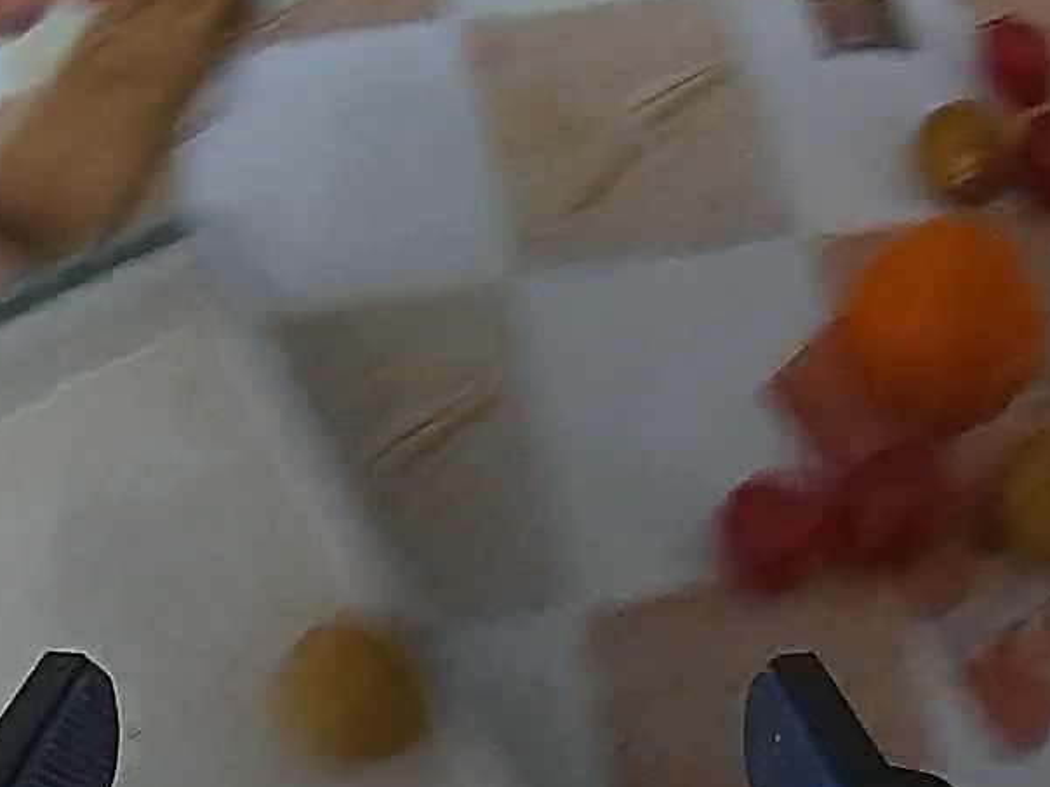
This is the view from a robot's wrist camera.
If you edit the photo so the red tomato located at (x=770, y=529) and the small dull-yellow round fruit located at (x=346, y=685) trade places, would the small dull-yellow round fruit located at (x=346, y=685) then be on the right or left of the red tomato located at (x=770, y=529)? right
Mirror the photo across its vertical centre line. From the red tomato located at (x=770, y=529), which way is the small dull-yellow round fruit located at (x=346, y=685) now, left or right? right
